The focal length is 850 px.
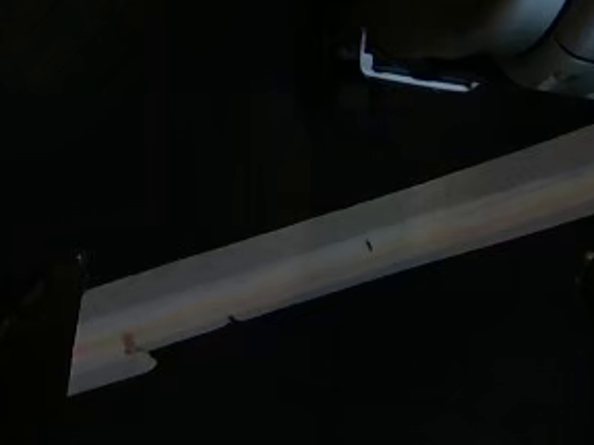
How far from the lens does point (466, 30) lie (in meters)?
0.262

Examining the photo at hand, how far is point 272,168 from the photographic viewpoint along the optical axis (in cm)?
61.4

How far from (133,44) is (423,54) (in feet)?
0.914

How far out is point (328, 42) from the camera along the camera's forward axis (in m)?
0.574

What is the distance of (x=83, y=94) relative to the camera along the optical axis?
0.565 m

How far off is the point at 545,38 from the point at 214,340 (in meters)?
0.454

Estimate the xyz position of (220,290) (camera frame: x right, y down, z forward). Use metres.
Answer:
(-0.058, 0.051, 0.644)

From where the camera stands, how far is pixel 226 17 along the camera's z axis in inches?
22.25

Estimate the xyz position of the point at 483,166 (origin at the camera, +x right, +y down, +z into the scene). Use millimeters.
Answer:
(142, -43, 647)

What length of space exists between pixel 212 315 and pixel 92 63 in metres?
0.212

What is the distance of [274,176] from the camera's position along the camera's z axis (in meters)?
0.617

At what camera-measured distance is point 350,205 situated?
2.092 ft

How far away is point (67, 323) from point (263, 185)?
0.523 meters

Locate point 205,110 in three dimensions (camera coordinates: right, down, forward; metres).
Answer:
(-0.064, -0.078, 0.588)

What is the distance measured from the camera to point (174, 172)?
599 millimetres

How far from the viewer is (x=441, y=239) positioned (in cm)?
66.4
